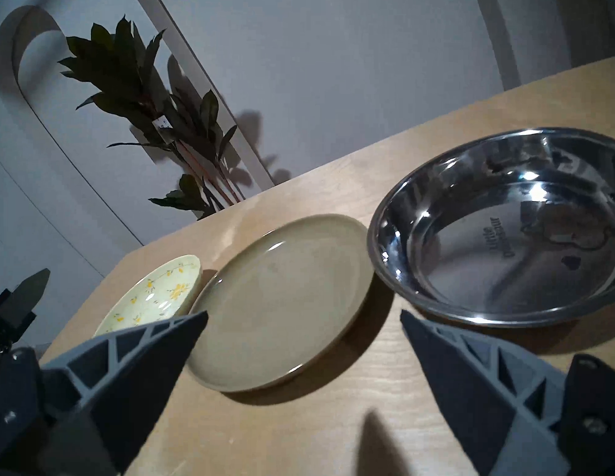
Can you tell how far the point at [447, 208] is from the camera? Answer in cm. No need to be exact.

26

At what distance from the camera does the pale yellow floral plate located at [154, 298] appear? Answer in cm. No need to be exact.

42

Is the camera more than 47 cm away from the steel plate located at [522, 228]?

no

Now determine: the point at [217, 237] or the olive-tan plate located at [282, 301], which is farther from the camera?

point at [217, 237]

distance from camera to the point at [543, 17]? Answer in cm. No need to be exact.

111

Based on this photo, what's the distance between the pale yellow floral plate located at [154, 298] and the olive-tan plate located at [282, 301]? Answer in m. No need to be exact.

0.24

